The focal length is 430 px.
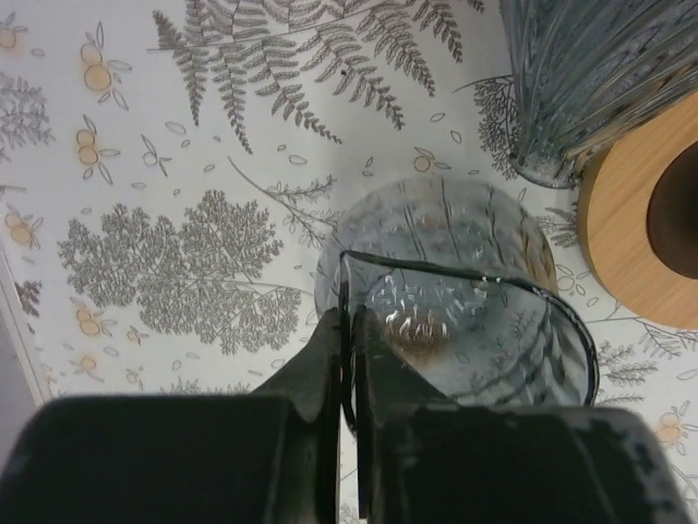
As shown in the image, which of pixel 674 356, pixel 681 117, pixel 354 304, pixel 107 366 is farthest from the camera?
pixel 107 366

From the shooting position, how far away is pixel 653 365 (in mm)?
225

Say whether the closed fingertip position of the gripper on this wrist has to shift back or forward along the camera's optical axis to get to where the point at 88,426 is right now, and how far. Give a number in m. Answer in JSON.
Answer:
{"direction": "back", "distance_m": 0.117}

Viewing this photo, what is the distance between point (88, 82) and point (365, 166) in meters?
0.135

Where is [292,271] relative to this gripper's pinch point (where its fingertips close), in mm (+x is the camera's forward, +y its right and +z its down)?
(72, -30, -15)

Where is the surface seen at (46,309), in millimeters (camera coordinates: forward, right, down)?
(238, -174, 26)

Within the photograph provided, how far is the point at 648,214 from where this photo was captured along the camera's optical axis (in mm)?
187

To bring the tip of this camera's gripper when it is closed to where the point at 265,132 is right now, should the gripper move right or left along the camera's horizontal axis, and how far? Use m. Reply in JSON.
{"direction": "left", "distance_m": 0.040}

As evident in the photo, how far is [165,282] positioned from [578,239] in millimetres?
212

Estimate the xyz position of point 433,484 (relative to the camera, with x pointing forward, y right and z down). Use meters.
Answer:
(0.029, 0.005, 0.015)

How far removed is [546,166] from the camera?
0.185 m

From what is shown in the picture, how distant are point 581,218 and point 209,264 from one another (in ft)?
0.604

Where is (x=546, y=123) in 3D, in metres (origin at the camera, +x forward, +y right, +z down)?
(0.163, 0.074, -0.054)

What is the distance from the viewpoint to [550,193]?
0.200 m

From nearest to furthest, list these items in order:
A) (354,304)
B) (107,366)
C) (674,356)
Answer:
(354,304), (674,356), (107,366)

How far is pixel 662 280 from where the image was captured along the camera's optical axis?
198 mm

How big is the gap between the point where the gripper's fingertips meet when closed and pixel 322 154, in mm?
89

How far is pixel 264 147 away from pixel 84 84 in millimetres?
89

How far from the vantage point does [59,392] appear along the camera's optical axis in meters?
0.255

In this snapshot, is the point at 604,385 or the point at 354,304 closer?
the point at 354,304

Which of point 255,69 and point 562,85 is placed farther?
point 255,69

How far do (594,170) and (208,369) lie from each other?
0.728ft

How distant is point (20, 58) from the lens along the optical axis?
7.71 inches

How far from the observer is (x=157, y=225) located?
218 millimetres

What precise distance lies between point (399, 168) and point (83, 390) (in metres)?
0.226

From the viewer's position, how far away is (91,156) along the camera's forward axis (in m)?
0.209

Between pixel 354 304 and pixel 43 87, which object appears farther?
pixel 43 87
